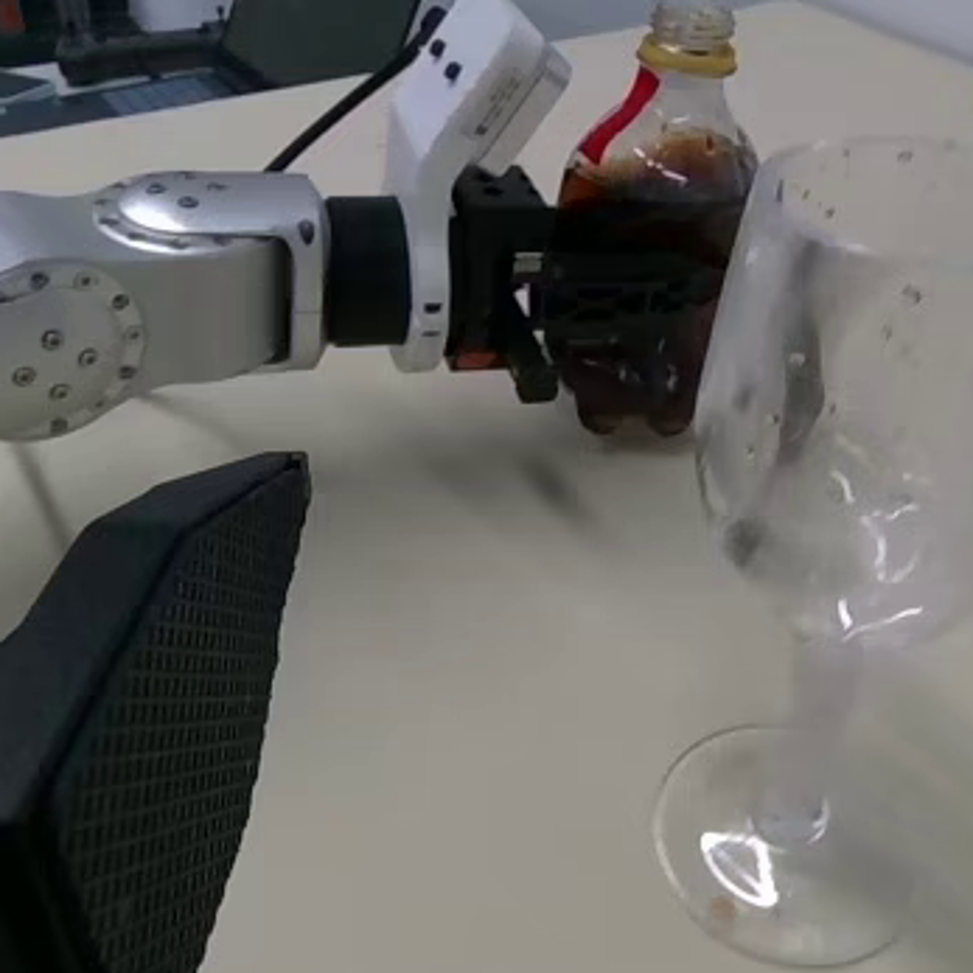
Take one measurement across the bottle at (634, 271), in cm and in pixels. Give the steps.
Physical size ≈ 15.2 cm
Opposite edges: (594, 430), (703, 4)
Apparent size = sqrt((703 - 594)^2 + (430 - 4)^2) = 440 px
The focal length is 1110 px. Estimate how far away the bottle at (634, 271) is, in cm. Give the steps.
Distance = focal length * physical size / apparent size = 1110 * 15.2 / 440 = 38.3 cm
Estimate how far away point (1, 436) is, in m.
0.30
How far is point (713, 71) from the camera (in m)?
0.36
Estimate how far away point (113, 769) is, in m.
0.06
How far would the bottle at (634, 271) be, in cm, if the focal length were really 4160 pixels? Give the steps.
Distance = focal length * physical size / apparent size = 4160 * 15.2 / 440 = 143.7 cm
